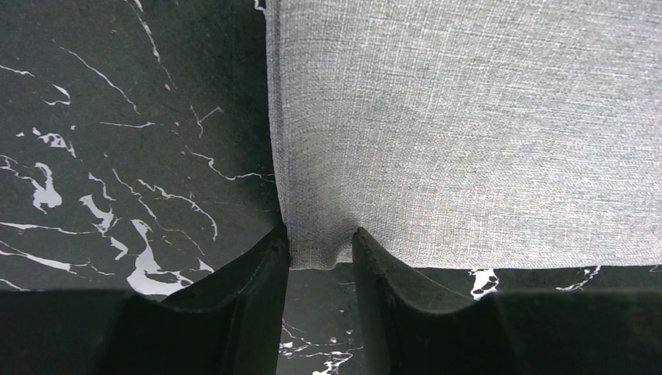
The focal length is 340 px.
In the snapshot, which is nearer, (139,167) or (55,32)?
(55,32)

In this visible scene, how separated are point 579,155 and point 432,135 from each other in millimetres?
67

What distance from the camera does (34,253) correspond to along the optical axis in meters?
0.14

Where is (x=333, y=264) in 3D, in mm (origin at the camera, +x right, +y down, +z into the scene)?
(4, 35, 160)

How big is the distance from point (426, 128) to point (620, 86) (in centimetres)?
7.2

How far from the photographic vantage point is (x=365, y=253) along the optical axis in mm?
108

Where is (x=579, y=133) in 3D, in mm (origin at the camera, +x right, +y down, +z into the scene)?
(102, -23, 133)

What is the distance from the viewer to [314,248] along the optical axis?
0.487ft

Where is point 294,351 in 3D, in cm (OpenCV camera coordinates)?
(-1.9, 10.0, 21.0)

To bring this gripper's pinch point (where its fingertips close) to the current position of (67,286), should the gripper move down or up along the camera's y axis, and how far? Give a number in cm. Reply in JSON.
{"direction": "down", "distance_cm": 2.7}

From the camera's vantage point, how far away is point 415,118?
0.404 ft

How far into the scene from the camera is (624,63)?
117mm

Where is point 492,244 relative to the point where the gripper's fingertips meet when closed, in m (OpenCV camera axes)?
(0.080, 0.007, 0.006)

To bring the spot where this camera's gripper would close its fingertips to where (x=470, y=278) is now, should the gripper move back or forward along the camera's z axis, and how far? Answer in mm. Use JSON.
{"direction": "forward", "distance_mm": 34}

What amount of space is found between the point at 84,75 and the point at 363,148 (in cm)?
9.5

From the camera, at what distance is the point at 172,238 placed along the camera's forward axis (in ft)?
0.48

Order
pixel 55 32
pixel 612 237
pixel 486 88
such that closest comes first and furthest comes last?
pixel 55 32, pixel 486 88, pixel 612 237

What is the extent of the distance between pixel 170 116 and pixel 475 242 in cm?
13.7

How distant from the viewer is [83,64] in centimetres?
10.2

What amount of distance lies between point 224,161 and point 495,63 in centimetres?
10.1

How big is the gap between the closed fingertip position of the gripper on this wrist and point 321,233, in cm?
0.4

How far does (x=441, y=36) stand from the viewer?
10.7 centimetres

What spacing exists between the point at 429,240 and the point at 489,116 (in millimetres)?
58

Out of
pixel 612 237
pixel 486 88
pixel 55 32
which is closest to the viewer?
pixel 55 32

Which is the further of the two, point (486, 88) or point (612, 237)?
point (612, 237)

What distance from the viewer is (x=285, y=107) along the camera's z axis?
4.41 inches

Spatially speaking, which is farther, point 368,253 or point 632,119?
point 632,119
